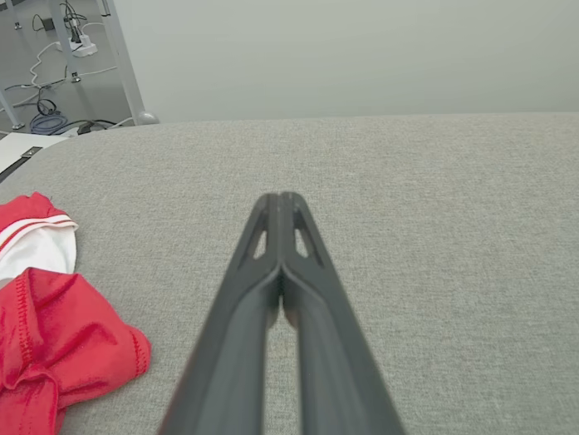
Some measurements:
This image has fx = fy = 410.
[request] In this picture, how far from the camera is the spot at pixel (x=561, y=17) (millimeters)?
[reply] roughly 559 millimeters
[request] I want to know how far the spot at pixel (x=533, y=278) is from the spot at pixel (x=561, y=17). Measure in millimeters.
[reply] roughly 490 millimeters
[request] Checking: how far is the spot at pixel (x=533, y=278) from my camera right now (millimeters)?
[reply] roughly 267 millimeters
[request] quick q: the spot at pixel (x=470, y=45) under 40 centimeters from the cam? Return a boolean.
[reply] false
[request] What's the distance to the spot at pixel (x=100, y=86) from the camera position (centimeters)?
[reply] roughly 141.6 centimeters
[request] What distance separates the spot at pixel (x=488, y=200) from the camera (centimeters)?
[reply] roughly 32.2 centimeters
